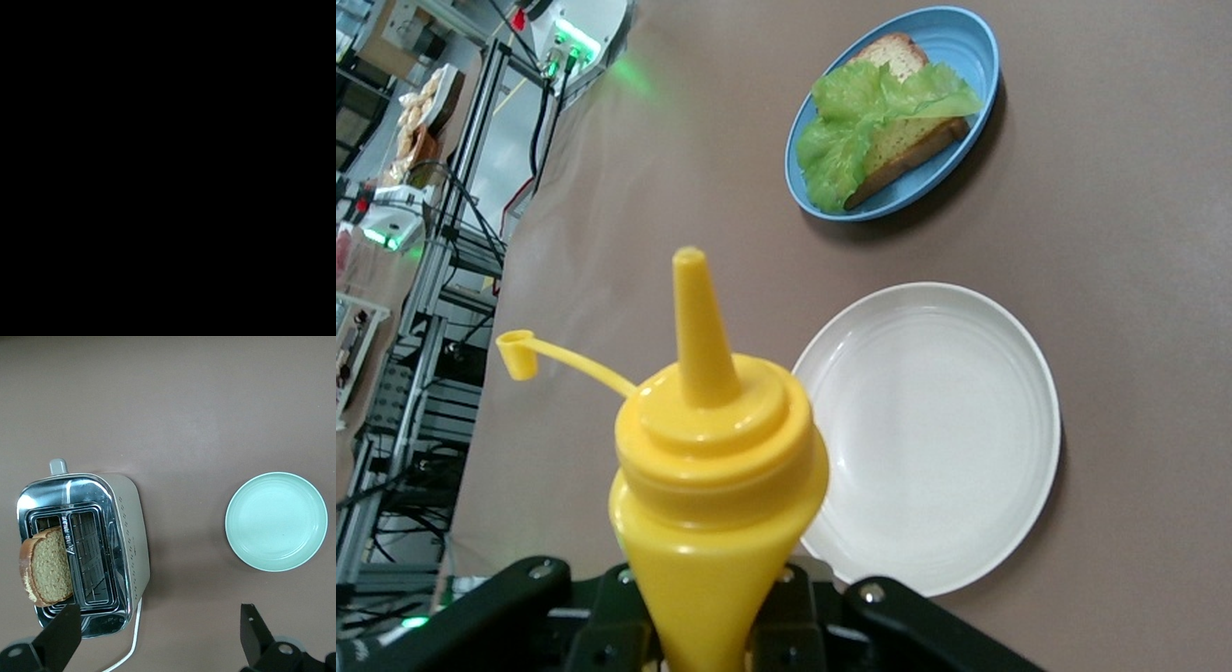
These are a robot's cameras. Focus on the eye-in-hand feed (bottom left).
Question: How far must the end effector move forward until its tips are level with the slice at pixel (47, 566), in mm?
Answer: 212

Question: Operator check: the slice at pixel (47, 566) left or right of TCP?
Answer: left

